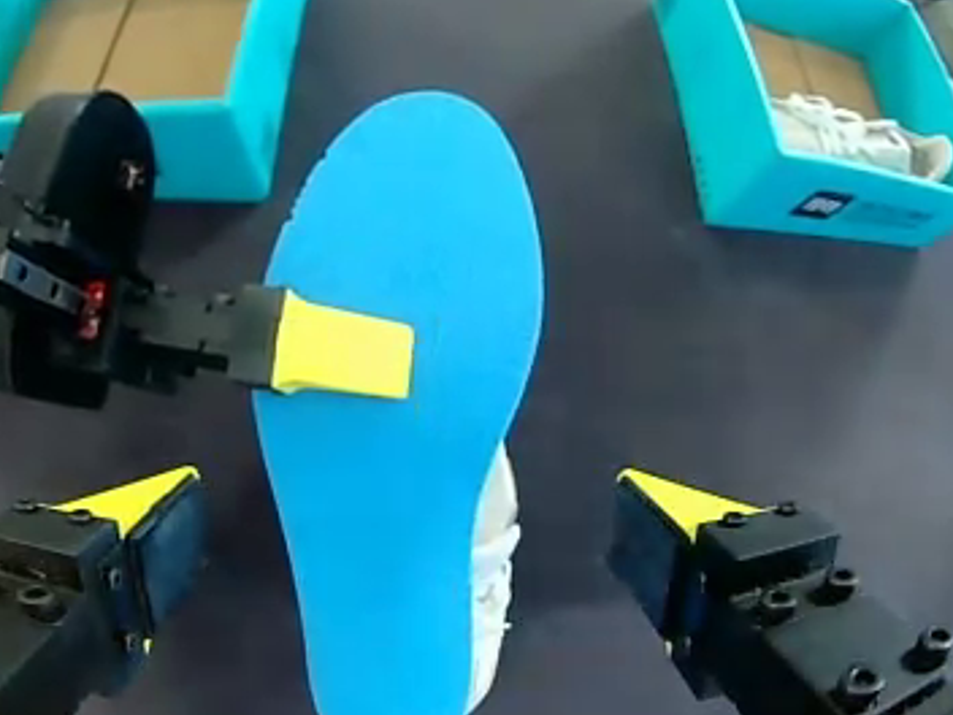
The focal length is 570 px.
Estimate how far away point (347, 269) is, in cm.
17.8
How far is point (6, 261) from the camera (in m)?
0.11
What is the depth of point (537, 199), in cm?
50.0
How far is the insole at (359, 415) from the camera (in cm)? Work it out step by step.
Real span ≈ 7.5 cm
Edge pixels: (255, 395), (499, 442)
Span in pixels = sqrt((499 - 255)^2 + (442 - 395)^2) = 248 px
Distance from the camera = focal length * real span / span in pixels = 570 * 7.5 / 248 = 17.2 cm
